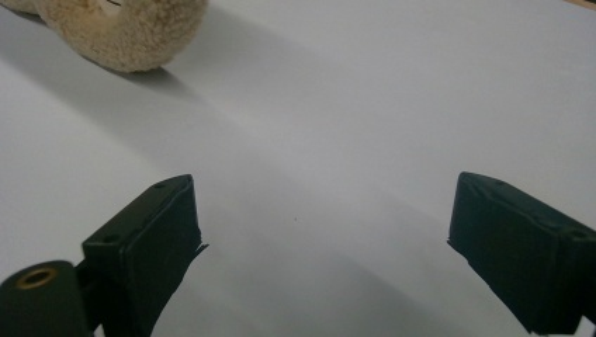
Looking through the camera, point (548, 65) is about 241 millimeters away.
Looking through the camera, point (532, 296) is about 68 millimeters away.
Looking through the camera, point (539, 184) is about 164 millimeters away.
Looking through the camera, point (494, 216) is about 78 millimeters away.
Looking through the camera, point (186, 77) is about 179 millimeters away.
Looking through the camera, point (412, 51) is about 226 millimeters away.
